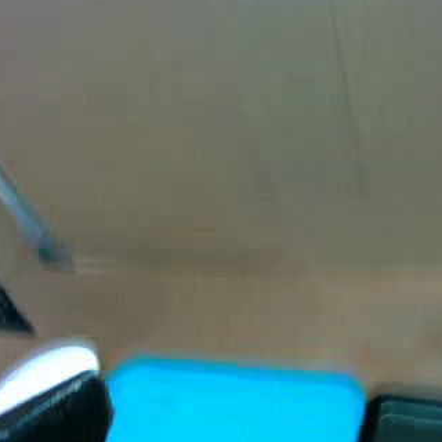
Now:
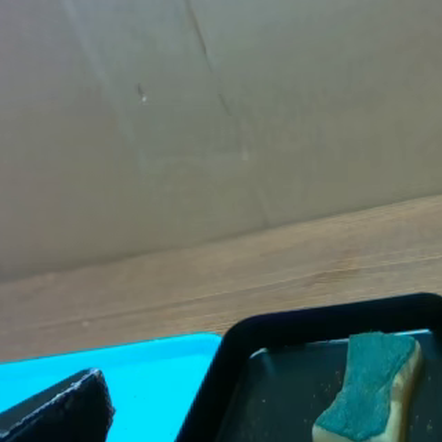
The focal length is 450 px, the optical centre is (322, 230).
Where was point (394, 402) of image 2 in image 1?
out of view
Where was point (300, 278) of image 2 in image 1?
[408, 337]
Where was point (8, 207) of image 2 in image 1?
[170, 220]
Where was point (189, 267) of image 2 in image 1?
[315, 297]
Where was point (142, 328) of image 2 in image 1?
[287, 355]
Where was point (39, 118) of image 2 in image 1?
[207, 165]
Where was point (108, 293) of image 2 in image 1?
[251, 308]
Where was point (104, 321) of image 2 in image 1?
[254, 338]
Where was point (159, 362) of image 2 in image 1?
[307, 396]
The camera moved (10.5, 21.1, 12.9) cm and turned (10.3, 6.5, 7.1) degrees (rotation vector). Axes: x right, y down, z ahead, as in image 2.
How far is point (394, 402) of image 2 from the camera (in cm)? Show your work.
In image 1: out of view, so can't triangulate
Depth ≈ 28.9 cm
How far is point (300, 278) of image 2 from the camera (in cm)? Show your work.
In image 1: (408, 337)
Lens distortion: small
Without the rotation = (408, 337) rotated by (-10.3, -6.5, -7.1) degrees = (378, 415)
Disparity in y = 415 - 278 = 137 px
Pixels from centre = 415 - 230 = 185 px
Depth = (focal length * move down - pixels from centre * move ahead) / disparity = (450 * 21.1 - 185 * 12.9) / 137 = (9495 - 2386.5) / 137 = 7108.5 / 137 = 51.9 cm
